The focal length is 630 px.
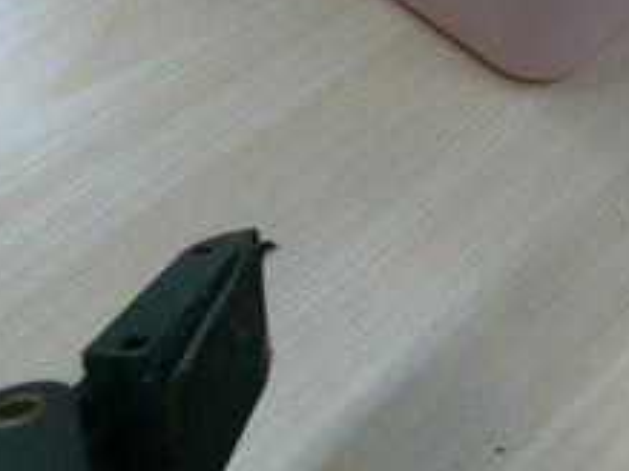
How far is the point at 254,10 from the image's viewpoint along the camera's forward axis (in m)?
0.207

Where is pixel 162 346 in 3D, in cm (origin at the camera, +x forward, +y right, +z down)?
(7.2, -1.6, 1.2)

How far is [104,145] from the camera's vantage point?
0.610 feet

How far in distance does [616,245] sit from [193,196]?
112 millimetres

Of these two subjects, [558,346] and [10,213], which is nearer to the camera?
[558,346]

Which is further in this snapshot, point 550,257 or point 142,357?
point 550,257

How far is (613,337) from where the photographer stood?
14.1 centimetres

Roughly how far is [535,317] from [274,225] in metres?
0.071

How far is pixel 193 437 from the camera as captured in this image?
76mm

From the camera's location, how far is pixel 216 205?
17.2 centimetres

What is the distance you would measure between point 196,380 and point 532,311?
96mm

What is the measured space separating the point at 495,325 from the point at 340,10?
117 mm

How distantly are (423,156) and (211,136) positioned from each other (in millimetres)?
60

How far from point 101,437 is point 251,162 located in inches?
4.51

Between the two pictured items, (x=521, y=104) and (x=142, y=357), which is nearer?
(x=142, y=357)

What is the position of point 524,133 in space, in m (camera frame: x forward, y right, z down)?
(0.172, 0.060, -0.029)

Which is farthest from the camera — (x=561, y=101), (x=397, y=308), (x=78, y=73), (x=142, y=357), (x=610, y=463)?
(x=78, y=73)

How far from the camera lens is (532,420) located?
5.29 inches

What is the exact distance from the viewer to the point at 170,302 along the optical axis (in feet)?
0.260

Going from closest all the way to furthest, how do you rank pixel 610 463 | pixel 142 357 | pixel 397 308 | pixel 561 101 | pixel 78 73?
1. pixel 142 357
2. pixel 610 463
3. pixel 397 308
4. pixel 561 101
5. pixel 78 73

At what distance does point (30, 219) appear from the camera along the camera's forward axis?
177mm

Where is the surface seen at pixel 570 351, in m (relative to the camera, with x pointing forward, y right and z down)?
(0.140, 0.060, 0.028)

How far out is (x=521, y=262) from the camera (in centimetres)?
15.3
